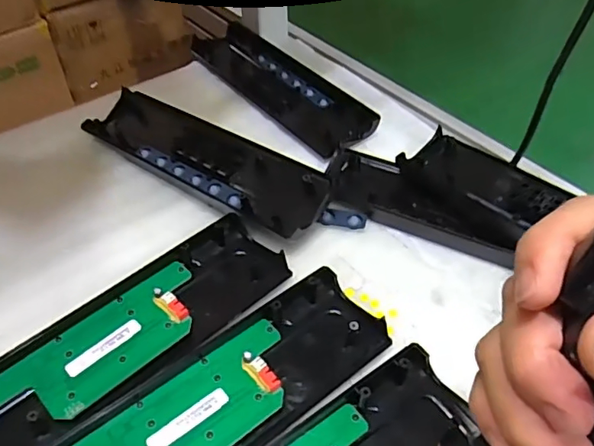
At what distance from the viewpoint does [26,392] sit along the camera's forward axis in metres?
0.310

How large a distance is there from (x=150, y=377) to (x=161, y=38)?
95.3cm

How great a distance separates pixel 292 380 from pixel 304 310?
4.9cm

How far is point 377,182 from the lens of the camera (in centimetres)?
45.9

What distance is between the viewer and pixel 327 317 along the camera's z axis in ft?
1.141

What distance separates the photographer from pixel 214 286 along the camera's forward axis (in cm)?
37.5

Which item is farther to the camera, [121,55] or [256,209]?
[121,55]

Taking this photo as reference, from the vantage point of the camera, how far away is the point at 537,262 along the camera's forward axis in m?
0.146

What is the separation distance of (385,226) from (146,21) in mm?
866

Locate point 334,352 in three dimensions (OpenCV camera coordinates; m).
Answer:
(0.024, 0.083, 0.337)

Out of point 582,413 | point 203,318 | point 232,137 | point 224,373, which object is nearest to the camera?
point 582,413

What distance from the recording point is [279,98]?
531mm

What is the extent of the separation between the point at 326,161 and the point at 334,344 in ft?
0.570

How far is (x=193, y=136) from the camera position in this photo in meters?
0.465

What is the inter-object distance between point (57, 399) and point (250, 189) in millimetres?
201

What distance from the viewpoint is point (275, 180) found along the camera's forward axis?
419mm

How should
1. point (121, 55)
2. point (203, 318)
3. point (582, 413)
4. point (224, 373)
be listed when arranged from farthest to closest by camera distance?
point (121, 55)
point (203, 318)
point (224, 373)
point (582, 413)

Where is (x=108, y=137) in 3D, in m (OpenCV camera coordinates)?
(-0.172, -0.078, 0.475)

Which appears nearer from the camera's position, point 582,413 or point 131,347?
point 582,413

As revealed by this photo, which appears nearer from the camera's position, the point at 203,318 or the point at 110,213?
the point at 203,318

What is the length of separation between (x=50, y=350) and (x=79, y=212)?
5.54 inches

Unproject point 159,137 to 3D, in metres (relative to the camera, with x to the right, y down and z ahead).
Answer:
(-0.124, -0.077, 0.470)

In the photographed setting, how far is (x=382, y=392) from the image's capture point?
0.316m
